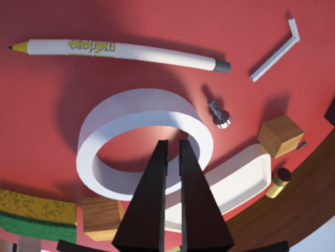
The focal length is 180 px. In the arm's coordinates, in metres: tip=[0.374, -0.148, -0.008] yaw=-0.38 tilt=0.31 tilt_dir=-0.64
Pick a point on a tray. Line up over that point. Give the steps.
Tray: at (230, 188)
Going straight down, the gripper lands at: (165, 127)
Gap right in the picture ≈ 0.094 m
Gap up in the picture ≈ -0.147 m
Picture right, in the arm's axes = (cos(yaw), sin(yaw)) = (cos(-0.38), sin(-0.38)) = (0.929, -0.371)
Picture up, in the arm's axes = (-sin(yaw), cos(yaw)) = (0.371, 0.929)
Move = gap right × picture right + gap up × picture up = 0.094 × (0.929, -0.371) + (-0.147) × (0.371, 0.929) = (0.033, -0.171) m
Goal = tip + move = (0.374, -0.148) + (0.033, -0.171) = (0.407, -0.319) m
Distance to move = √(0.033² + (-0.171)²) = 0.174 m
Lined up before the move (within 0.02 m)? 0.174 ≥ 0.02, so no
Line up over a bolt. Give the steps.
Bolt: at (221, 117)
Going straight down, the gripper lands at: (165, 127)
Gap right in the picture ≈ 0.039 m
Gap up in the picture ≈ 0.007 m
Picture right, in the arm's axes = (cos(yaw), sin(yaw)) = (cos(-0.38), sin(-0.38)) = (0.929, -0.371)
Picture up, in the arm's axes = (-sin(yaw), cos(yaw)) = (0.371, 0.929)
Move = gap right × picture right + gap up × picture up = 0.039 × (0.929, -0.371) + 0.007 × (0.371, 0.929) = (0.039, -0.008) m
Goal = tip + move = (0.374, -0.148) + (0.039, -0.008) = (0.413, -0.156) m
Distance to move = √(0.039² + (-0.008)²) = 0.040 m
Lined up before the move (within 0.02 m)? 0.040 ≥ 0.02, so no
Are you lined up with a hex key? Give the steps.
Hex key: at (279, 51)
Going straight down, the gripper lands at: (165, 127)
Gap right in the picture ≈ 0.090 m
Gap up in the picture ≈ 0.056 m
Picture right, in the arm's axes = (cos(yaw), sin(yaw)) = (cos(-0.38), sin(-0.38)) = (0.929, -0.371)
Picture up, in the arm's axes = (-sin(yaw), cos(yaw)) = (0.371, 0.929)
Move = gap right × picture right + gap up × picture up = 0.090 × (0.929, -0.371) + 0.056 × (0.371, 0.929) = (0.104, 0.019) m
Goal = tip + move = (0.374, -0.148) + (0.104, 0.019) = (0.478, -0.129) m
Distance to move = √(0.104² + 0.019²) = 0.106 m
Lined up (within 0.02 m)? 0.106 ≥ 0.02, so no
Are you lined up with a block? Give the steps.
Block: at (280, 136)
Going straight down, the gripper lands at: (165, 127)
Gap right in the picture ≈ 0.106 m
Gap up in the picture ≈ -0.021 m
Picture right, in the arm's axes = (cos(yaw), sin(yaw)) = (cos(-0.38), sin(-0.38)) = (0.929, -0.371)
Picture up, in the arm's axes = (-sin(yaw), cos(yaw)) = (0.371, 0.929)
Move = gap right × picture right + gap up × picture up = 0.106 × (0.929, -0.371) + (-0.021) × (0.371, 0.929) = (0.091, -0.059) m
Goal = tip + move = (0.374, -0.148) + (0.091, -0.059) = (0.465, -0.207) m
Distance to move = √(0.091² + (-0.059)²) = 0.108 m
Lined up (within 0.02 m)? 0.108 ≥ 0.02, so no
